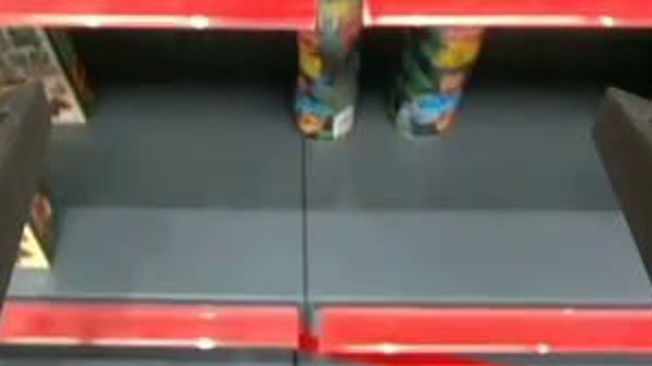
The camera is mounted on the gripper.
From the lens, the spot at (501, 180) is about 27.0 inches away.
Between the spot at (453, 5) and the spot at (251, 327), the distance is 15.0 inches.
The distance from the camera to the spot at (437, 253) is 25.5 inches.
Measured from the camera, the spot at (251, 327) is 24.7 inches away.
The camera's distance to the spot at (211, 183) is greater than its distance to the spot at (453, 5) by 13.5 inches.
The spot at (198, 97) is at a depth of 28.6 inches.
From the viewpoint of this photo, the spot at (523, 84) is 29.4 inches away.
